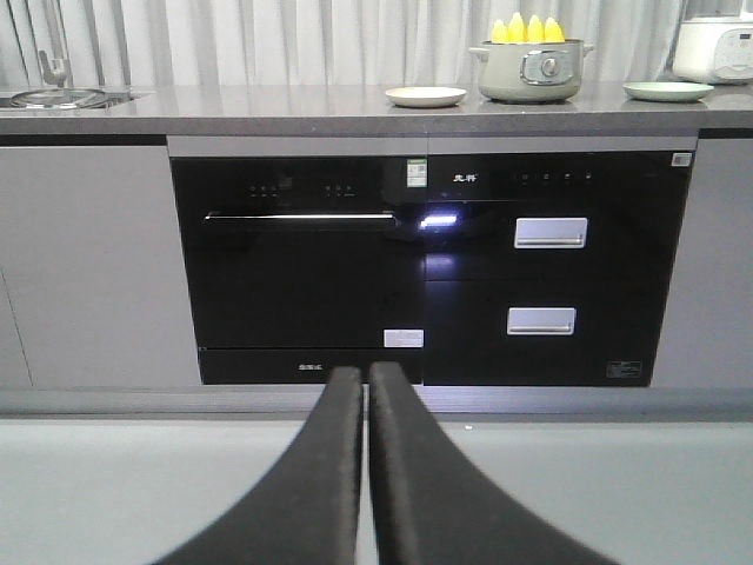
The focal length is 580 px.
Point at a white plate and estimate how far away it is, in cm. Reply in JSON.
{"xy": [440, 99], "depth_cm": 131.8}
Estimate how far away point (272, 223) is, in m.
1.362
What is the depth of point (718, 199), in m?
1.319
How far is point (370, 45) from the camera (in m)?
1.812
